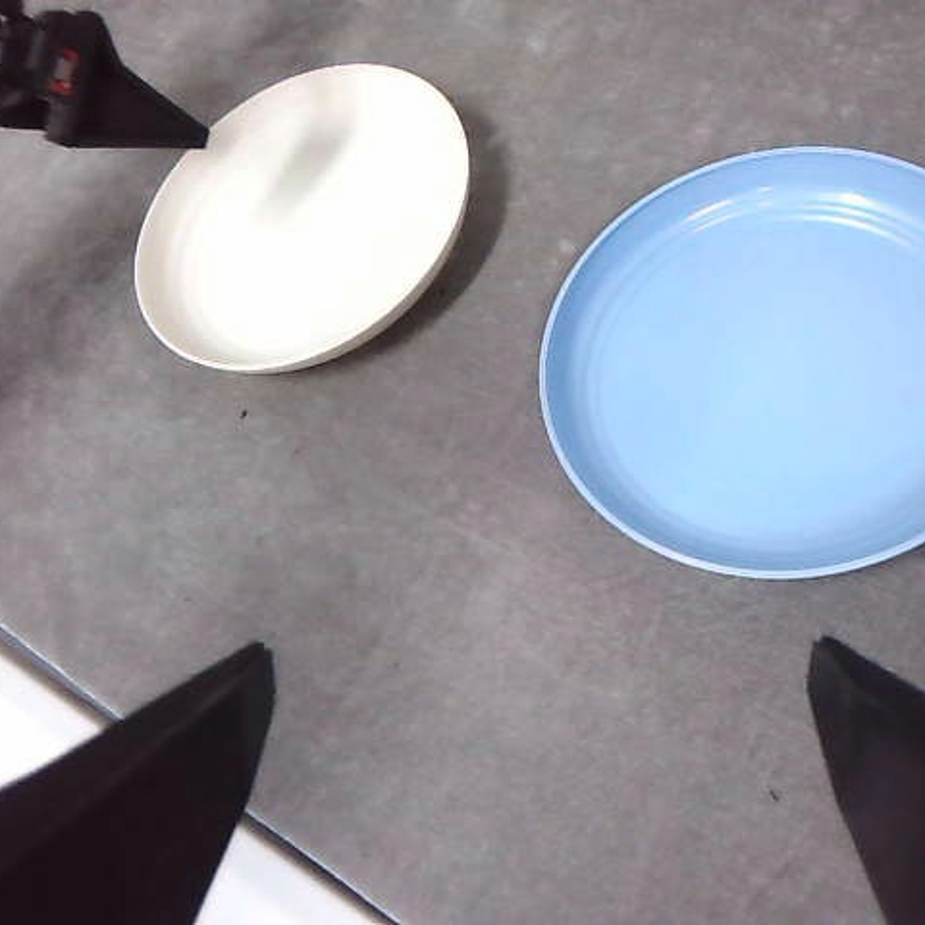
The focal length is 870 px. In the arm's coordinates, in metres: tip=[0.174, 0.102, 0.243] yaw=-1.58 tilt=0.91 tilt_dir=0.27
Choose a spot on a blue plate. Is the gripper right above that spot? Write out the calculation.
Blue plate: at (796, 355)
Spot straight below the gripper: (748, 828)
Error right in the image ≈ 0.042 m
Error up in the image ≈ 0.184 m
Image right, in the arm's axes = (cos(yaw), sin(yaw)) = (cos(-1.58), sin(-1.58)) = (-0.009, -1.000)
Image up, in the arm's axes = (-sin(yaw), cos(yaw)) = (1.000, -0.009)
Move = error right × image right + error up × image up = 0.042 × (-0.009, -1.000) + 0.184 × (1.000, -0.009) = (0.184, -0.044) m
New position = tip + move = (0.174, 0.102) + (0.184, -0.044) = (0.358, 0.058) m
Distance to move = √(0.184² + (-0.044)²) = 0.189 m
Lined up (within 0.02 m)? 0.189 ≥ 0.02, so no
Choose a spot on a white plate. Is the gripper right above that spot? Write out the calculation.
White plate: at (305, 214)
Spot straight below the gripper: (748, 828)
Error right in the image ≈ -0.211 m
Error up in the image ≈ 0.325 m
Image right, in the arm's axes = (cos(yaw), sin(yaw)) = (cos(-1.58), sin(-1.58)) = (-0.009, -1.000)
Image up, in the arm's axes = (-sin(yaw), cos(yaw)) = (1.000, -0.009)
Move = error right × image right + error up × image up = -0.211 × (-0.009, -1.000) + 0.325 × (1.000, -0.009) = (0.327, 0.208) m
New position = tip + move = (0.174, 0.102) + (0.327, 0.208) = (0.501, 0.310) m
Distance to move = √(0.327² + 0.208²) = 0.388 m
Lined up (within 0.02 m)? 0.388 ≥ 0.02, so no
